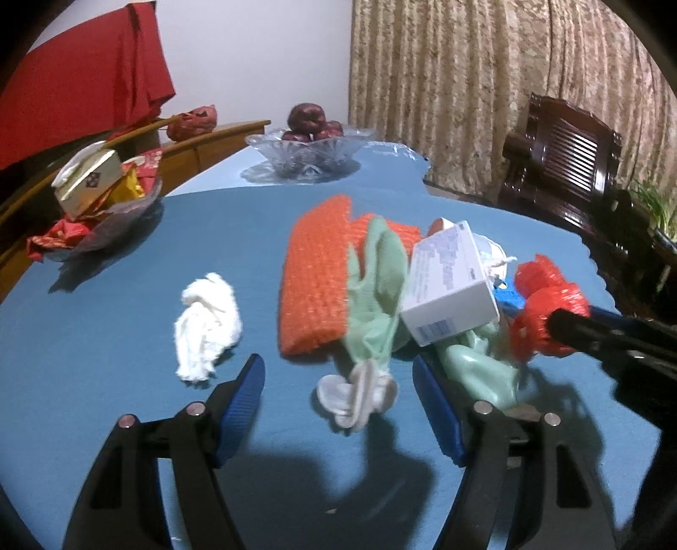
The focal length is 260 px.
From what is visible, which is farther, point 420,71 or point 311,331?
point 420,71

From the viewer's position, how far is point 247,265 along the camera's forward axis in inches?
10.18

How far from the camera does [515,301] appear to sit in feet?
0.684

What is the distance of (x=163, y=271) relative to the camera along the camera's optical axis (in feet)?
0.839

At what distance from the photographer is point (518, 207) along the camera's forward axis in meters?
0.936

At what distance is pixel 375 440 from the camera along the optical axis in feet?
0.438

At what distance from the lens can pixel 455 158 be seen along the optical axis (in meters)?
1.706

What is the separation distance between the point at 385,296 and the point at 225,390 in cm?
11.7

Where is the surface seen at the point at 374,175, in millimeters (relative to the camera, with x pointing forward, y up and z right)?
(493, 230, 74)

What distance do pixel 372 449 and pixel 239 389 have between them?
0.094 m

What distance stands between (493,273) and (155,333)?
31.9cm

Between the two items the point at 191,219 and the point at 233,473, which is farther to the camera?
the point at 191,219

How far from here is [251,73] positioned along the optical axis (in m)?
1.174

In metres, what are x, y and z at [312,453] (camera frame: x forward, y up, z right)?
(0.127, -0.096, -0.015)

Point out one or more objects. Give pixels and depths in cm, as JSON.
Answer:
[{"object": "crumpled tissue", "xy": [207, 325], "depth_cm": 16.3}, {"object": "blue table", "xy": [126, 296], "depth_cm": 22.5}]

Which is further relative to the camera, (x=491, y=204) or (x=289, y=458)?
(x=491, y=204)

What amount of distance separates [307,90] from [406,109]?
803 mm

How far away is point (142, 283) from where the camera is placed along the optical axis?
24.2 cm
